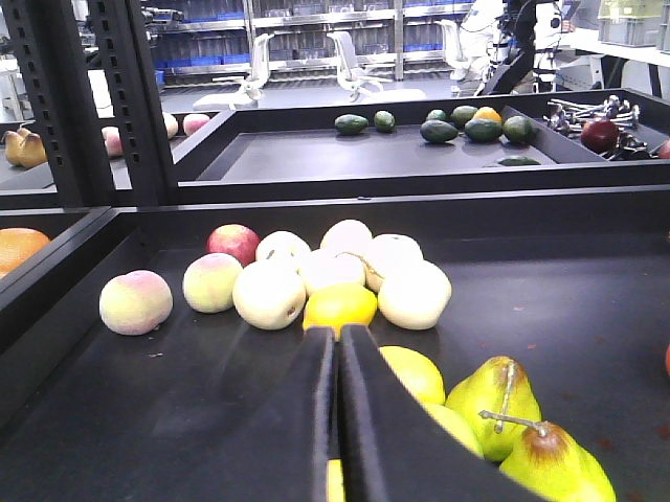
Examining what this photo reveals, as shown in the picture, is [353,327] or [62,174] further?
[62,174]

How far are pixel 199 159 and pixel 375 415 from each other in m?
1.20

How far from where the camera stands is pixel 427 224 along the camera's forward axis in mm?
819

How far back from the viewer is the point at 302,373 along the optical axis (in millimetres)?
92

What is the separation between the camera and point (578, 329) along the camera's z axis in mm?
585

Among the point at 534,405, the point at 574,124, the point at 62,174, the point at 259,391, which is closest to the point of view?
the point at 534,405

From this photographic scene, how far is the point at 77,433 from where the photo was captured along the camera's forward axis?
491 millimetres

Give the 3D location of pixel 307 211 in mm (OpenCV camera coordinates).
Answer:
(-39, -38, 821)

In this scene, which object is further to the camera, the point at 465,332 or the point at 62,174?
the point at 62,174

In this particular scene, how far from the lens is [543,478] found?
1.100ft

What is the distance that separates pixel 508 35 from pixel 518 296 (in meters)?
2.12

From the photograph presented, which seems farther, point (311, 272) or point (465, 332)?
point (311, 272)

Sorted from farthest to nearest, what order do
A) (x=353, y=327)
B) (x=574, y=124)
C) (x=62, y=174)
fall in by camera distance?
(x=574, y=124), (x=62, y=174), (x=353, y=327)

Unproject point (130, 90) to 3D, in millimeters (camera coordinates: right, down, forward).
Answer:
(-306, -222, 795)

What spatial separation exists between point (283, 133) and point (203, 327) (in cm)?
102.4

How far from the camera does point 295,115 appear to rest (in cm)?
159.3

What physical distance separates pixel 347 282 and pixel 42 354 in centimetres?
35.0

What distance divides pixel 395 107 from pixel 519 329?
109.2cm

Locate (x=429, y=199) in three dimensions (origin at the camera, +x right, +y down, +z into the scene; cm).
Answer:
(15.2, -5.7, 80.3)

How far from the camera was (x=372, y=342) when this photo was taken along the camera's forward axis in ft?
0.34

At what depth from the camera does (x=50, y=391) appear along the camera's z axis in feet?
1.80

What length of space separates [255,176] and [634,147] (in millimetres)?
837

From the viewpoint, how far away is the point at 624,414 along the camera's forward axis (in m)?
0.47
